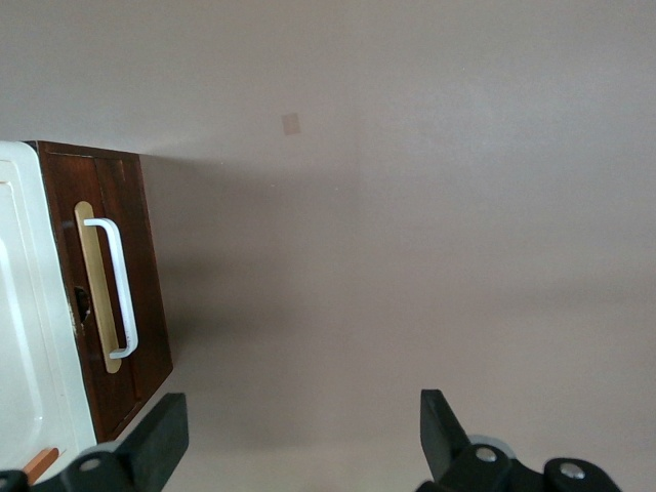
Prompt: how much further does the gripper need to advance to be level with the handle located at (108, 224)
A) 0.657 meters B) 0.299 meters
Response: B)

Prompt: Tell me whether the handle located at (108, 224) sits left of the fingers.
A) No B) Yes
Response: B)

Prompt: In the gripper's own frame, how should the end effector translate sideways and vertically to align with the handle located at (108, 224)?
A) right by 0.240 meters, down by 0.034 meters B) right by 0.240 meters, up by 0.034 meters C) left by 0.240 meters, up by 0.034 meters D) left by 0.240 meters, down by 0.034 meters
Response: C)

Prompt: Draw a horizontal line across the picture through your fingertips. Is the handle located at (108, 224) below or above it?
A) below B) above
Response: B)

